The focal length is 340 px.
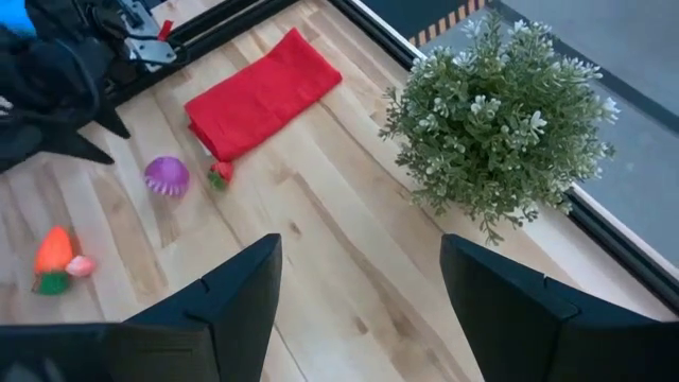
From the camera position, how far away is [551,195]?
0.968ft

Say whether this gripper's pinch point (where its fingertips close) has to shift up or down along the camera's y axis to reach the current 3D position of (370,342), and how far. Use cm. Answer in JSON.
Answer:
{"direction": "down", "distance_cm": 15.0}

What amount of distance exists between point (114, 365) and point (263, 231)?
16.84 inches

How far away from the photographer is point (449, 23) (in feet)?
5.695

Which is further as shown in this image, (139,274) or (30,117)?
(139,274)

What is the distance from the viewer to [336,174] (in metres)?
0.477

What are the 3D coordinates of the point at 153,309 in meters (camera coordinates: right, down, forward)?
(-0.033, 0.021, 0.061)

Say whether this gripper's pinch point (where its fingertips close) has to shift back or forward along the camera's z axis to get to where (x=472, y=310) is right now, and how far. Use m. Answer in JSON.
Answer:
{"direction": "back", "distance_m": 0.021}

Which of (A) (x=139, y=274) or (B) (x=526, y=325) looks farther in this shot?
(A) (x=139, y=274)

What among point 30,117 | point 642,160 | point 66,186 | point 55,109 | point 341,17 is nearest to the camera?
point 30,117

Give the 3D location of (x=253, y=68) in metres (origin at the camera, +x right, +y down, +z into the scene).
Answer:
(-0.138, -0.203, 0.567)

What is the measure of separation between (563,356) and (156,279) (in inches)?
18.86

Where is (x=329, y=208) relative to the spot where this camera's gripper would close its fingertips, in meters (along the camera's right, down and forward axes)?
(-0.020, 0.004, 0.349)

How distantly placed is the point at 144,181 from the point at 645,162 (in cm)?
173.3

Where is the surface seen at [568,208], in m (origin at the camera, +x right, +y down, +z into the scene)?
(0.208, 0.015, 0.307)

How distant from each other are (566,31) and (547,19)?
0.357 feet

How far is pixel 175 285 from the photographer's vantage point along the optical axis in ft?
1.433

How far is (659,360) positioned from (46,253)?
0.584 meters

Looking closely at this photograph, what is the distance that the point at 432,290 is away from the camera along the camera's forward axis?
15.80 inches

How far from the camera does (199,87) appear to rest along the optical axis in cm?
57.6

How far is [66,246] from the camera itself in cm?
45.9

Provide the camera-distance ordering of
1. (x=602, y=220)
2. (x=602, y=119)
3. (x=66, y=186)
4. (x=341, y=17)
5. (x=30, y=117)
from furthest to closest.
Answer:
(x=341, y=17), (x=66, y=186), (x=602, y=220), (x=30, y=117), (x=602, y=119)

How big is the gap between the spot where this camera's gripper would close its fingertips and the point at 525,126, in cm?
21.0

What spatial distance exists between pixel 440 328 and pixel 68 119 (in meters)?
0.470

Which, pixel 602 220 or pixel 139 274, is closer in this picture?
pixel 602 220

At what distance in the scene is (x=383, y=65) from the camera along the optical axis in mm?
550

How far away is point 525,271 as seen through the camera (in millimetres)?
79
